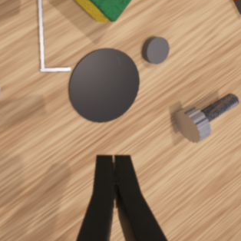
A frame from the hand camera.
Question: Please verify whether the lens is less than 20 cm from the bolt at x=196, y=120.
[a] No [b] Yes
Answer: [a]

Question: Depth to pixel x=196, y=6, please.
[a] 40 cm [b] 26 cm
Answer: [b]

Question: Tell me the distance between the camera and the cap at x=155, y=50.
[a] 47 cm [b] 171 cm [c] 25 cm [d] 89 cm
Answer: [c]

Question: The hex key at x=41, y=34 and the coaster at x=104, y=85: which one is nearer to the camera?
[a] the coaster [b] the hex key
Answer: [b]

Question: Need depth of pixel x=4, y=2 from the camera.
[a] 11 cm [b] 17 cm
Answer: [b]

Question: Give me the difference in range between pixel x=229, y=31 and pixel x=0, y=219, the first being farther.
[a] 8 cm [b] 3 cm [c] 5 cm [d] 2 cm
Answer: [c]

